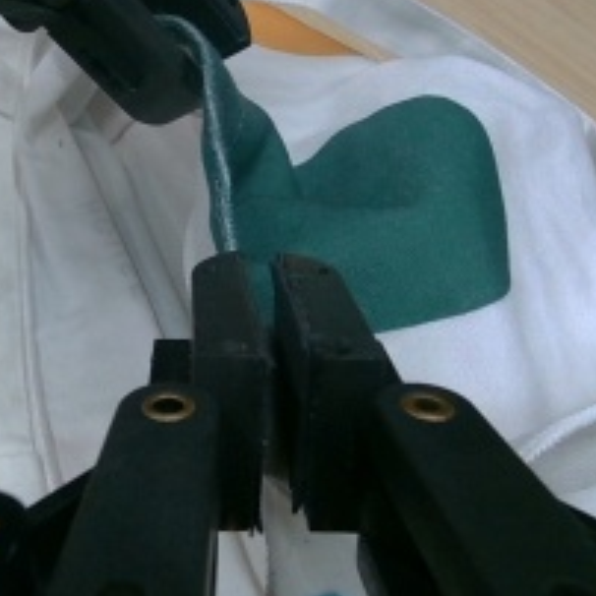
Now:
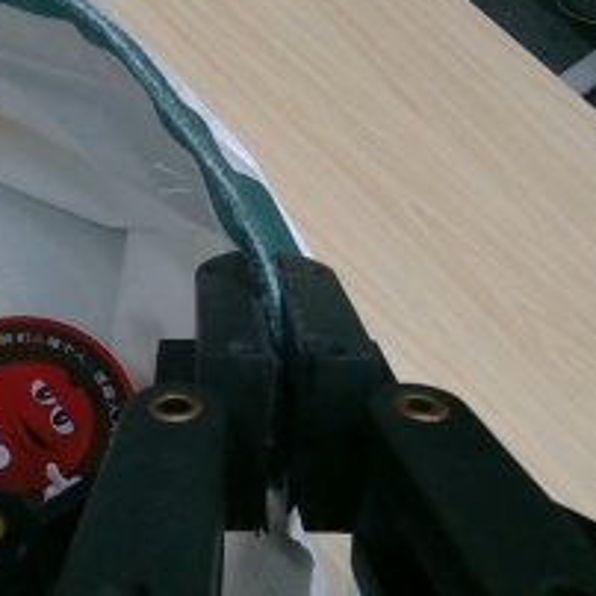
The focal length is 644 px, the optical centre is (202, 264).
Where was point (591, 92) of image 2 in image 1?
out of view
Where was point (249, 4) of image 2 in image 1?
[552, 43]
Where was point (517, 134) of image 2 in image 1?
out of view
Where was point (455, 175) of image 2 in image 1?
out of view
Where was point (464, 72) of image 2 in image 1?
out of view
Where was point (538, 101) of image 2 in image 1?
out of view
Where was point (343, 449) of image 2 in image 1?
on the gripper
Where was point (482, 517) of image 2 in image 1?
on the gripper
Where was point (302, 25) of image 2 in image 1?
out of view
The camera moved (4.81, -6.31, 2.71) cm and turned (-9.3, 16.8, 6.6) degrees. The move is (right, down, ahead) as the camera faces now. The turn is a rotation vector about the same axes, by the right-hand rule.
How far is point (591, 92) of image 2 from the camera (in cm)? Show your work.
Match in image 1: out of view, so can't triangulate
Depth ≈ 141.0 cm
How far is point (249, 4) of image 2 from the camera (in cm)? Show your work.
Match in image 1: (552, 43)
Lens distortion: small
Without the rotation = (552, 43) rotated by (9.3, -16.8, -6.6) degrees = (320, -80)
Parallax in y = -80 − 4 = -84 px
Pixels from centre = -80 − 264 = -344 px
Depth = (focal length × move down − pixels from centre × move ahead) ÷ parallax = (644 × (-6.31) − (-344) × 2.71) ÷ (-84) = (-4063.64 − (-932.24)) ÷ (-84) = -3131.4 ÷ (-84) = 37.3 cm
